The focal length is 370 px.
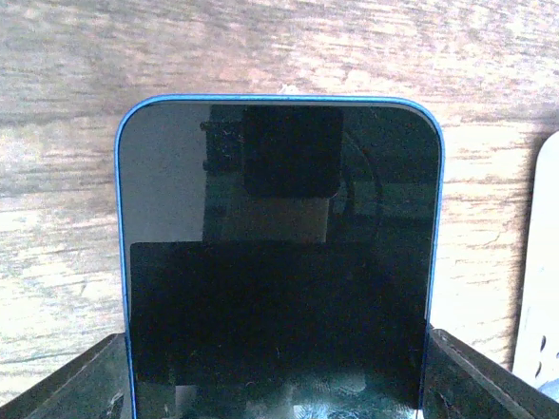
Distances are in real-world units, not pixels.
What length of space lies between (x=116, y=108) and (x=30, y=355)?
0.097 meters

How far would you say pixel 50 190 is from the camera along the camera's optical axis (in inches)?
4.89

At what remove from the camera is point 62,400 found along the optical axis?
6.2cm

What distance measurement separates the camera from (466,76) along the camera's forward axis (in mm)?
156

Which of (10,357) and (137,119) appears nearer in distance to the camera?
(137,119)

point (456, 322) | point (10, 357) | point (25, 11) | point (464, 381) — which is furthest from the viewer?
point (456, 322)

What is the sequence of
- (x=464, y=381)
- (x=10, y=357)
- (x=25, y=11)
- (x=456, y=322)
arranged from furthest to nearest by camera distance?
(x=456, y=322)
(x=10, y=357)
(x=25, y=11)
(x=464, y=381)

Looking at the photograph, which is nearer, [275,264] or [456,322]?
[275,264]

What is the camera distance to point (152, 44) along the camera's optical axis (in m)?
0.123

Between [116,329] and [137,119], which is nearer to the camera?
[137,119]

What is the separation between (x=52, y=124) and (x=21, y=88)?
1.3 centimetres

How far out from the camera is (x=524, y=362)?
0.210m

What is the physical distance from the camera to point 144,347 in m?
0.085

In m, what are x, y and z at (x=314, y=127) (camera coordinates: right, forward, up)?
(0.007, 0.079, 0.017)

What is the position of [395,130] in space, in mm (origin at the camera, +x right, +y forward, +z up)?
(25, 79, 17)

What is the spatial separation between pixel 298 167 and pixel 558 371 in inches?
9.40

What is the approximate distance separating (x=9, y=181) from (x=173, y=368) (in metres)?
0.087

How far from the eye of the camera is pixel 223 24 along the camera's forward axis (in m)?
0.127

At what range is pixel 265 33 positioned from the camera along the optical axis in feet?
0.430

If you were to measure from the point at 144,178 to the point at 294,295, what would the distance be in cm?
4.2

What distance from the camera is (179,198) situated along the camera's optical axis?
81 millimetres

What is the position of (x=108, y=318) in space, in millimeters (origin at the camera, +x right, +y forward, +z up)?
(-65, 140, -42)

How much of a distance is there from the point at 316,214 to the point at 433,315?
132 millimetres
